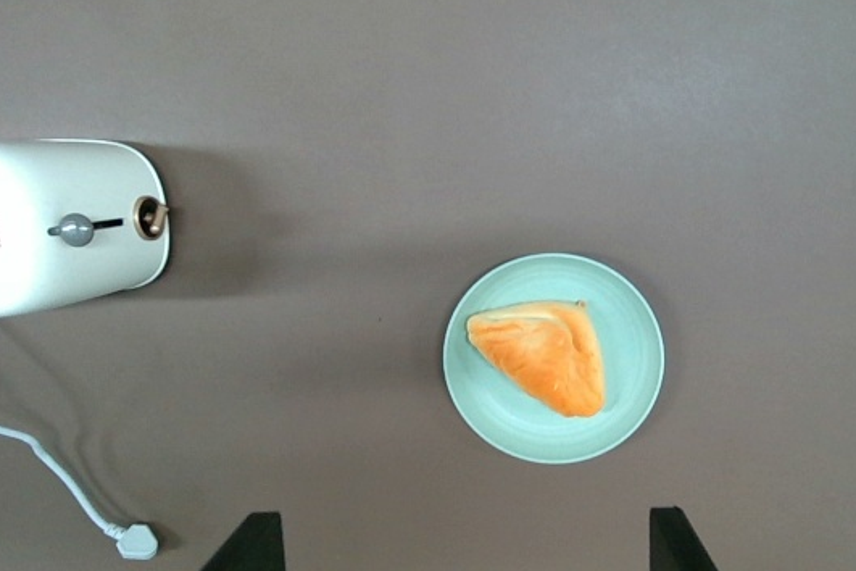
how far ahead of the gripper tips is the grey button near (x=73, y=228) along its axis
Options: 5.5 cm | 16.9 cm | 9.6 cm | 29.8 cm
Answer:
29.8 cm
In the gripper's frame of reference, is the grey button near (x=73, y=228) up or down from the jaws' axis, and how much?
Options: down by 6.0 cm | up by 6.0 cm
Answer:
up by 6.0 cm
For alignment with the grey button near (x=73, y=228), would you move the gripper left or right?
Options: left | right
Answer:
left
